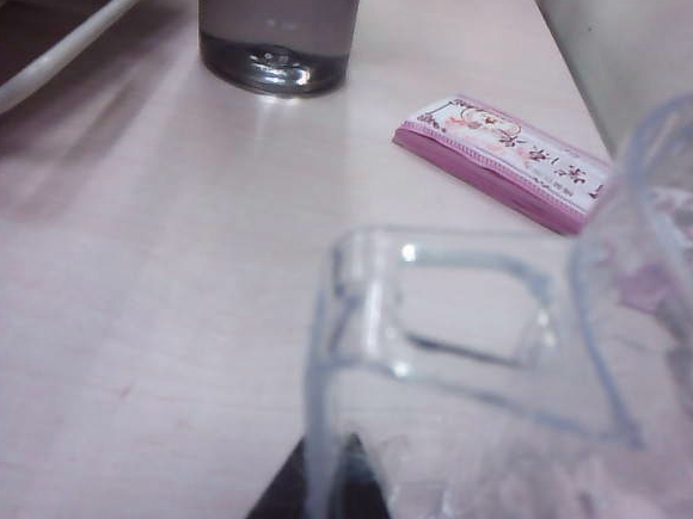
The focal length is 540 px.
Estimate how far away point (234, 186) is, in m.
0.201
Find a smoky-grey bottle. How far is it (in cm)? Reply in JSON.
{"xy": [277, 5], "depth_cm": 23.1}
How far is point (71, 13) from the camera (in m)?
0.265
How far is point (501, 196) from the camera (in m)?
0.225
